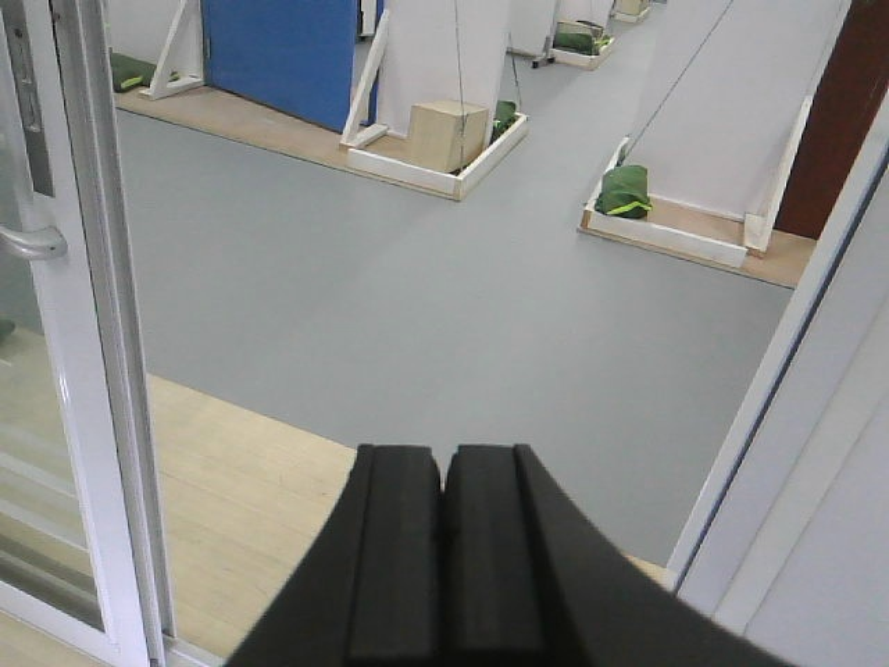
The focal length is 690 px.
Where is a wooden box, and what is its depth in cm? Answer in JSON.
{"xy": [436, 146], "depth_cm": 280.3}
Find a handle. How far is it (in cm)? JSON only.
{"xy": [45, 243], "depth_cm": 65.7}
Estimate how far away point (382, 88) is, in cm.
324.3
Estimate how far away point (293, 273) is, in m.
2.168
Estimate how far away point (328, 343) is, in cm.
187.4
